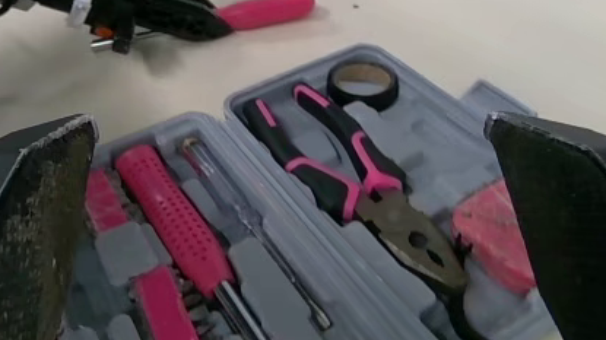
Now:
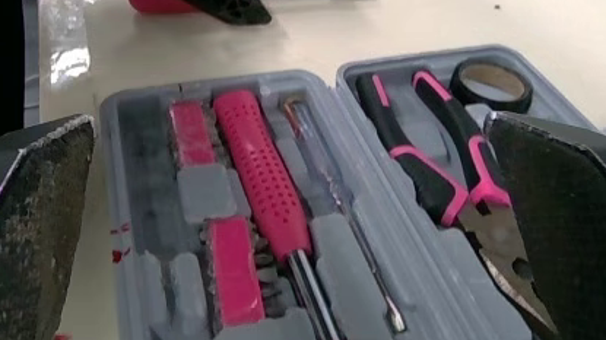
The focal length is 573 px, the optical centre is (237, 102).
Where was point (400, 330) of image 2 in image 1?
[326, 327]
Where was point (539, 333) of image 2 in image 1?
[443, 292]
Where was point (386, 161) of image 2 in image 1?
[283, 177]
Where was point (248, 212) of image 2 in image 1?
[169, 259]
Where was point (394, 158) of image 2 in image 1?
[290, 172]
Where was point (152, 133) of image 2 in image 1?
hidden
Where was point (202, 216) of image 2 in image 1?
[126, 276]
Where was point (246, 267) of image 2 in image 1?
[177, 312]
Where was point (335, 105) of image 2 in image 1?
[227, 137]
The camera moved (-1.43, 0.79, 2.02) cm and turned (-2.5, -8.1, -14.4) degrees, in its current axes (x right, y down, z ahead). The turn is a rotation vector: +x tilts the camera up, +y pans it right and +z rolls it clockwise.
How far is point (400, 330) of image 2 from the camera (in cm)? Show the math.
Match in image 1: (326, 327)
Lens distortion: small
Corrected for the turn = (326, 327) rotated by (2.5, 8.1, 14.4) degrees = (351, 329)
Disparity in x = 351 - 400 = -49 px
Pixels from centre = 351 - 237 = 114 px
Depth = (focal length × move right - pixels from centre × move ahead) / disparity = (573 × (-1.43) - 114 × 2.02) / (-49) = (-819.39 - 230.28) / (-49) = -1049.67 / (-49) = 21.4 cm
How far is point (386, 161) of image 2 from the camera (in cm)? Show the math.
Match in image 1: (283, 177)
Lens distortion: small
Corrected for the turn = (283, 177) rotated by (2.5, 8.1, 14.4) degrees = (347, 173)
Disparity in x = 347 - 386 = -39 px
Pixels from centre = 347 - 237 = 110 px
Depth = (focal length × move right - pixels from centre × move ahead) / disparity = (573 × (-1.43) - 110 × 2.02) / (-39) = (-819.39 - 222.2) / (-39) = -1041.59 / (-39) = 26.7 cm
